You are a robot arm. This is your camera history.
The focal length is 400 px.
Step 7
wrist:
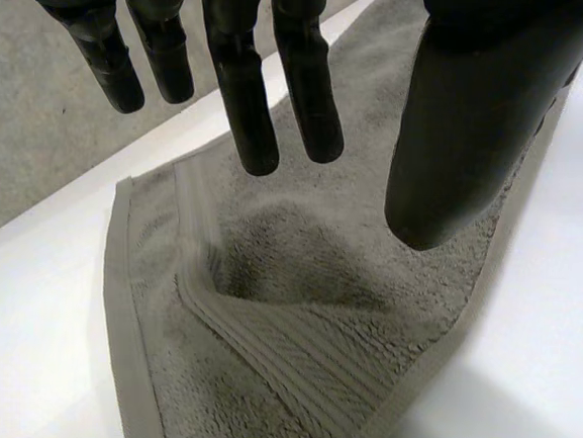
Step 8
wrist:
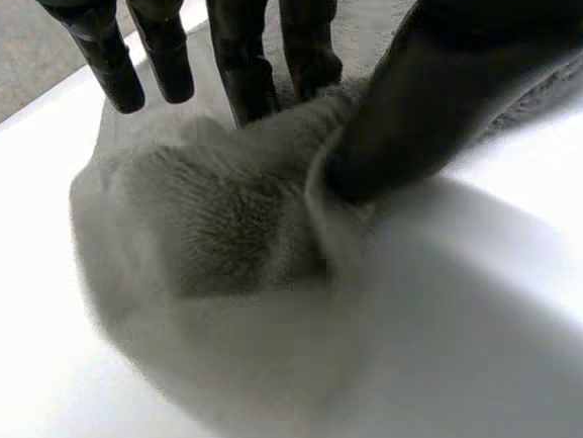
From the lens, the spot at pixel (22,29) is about 0.563 m away.
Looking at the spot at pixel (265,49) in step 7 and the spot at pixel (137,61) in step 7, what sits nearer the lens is the spot at pixel (137,61) in step 7.
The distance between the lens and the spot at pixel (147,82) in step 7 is 0.691 m.
